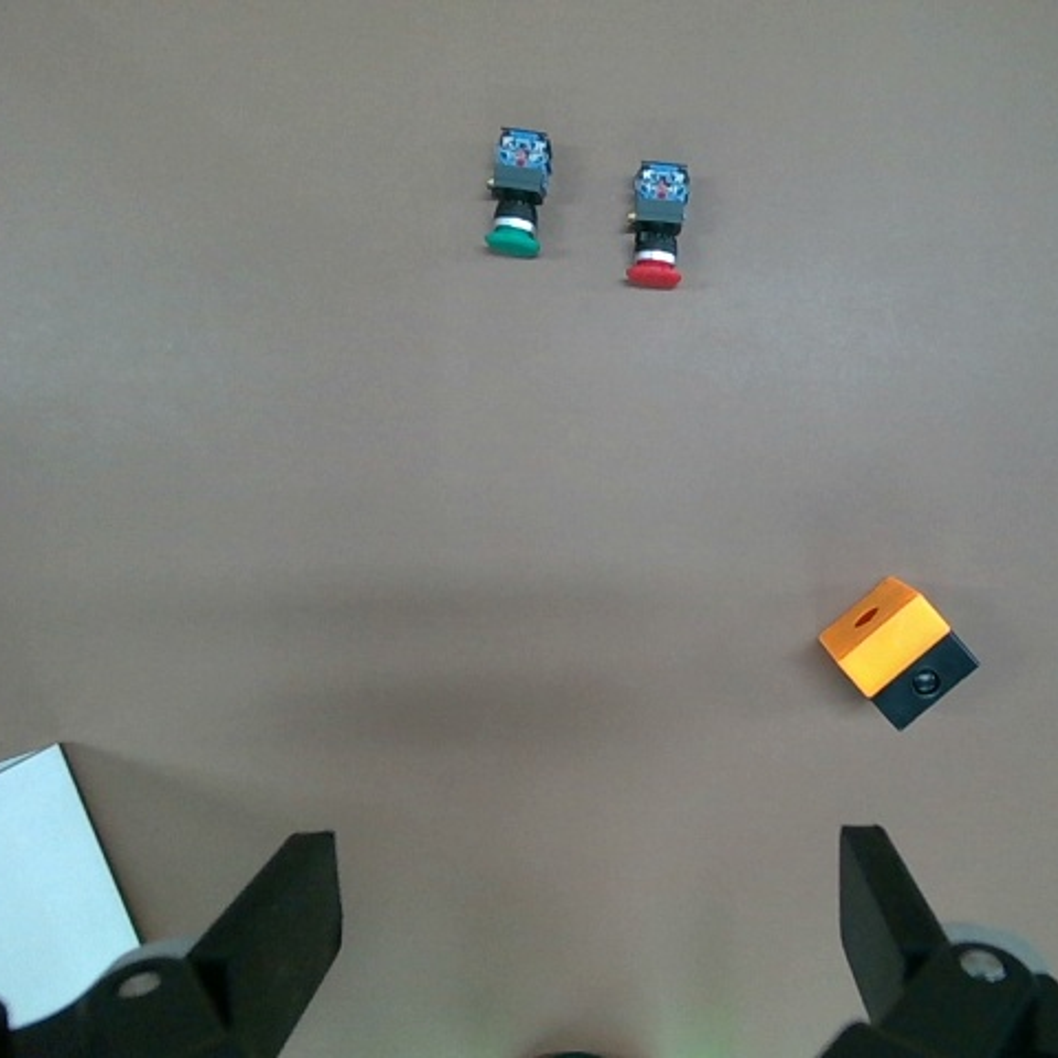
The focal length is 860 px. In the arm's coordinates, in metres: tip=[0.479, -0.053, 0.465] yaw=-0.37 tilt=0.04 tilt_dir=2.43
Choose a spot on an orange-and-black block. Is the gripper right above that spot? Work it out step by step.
Orange-and-black block: at (893, 644)
Where the gripper would land: (649, 546)
Gap right in the image ≈ 0.164 m
Gap up in the image ≈ -0.060 m
Image right, in the arm's axes = (cos(yaw), sin(yaw)) = (cos(-0.37), sin(-0.37)) = (0.932, -0.362)
Image up, in the arm's axes = (-sin(yaw), cos(yaw)) = (0.362, 0.932)
Move = gap right · image right + gap up · image up = 0.164 · (0.932, -0.362) + (-0.060) · (0.362, 0.932) = (0.131, -0.115) m
New position = tip + move = (0.479, -0.053) + (0.131, -0.115) = (0.610, -0.168) m
Length of the move = √(0.131² + (-0.115)²) = 0.174 m
Lined up (within 0.02 m)? 0.174 ≥ 0.02, so no
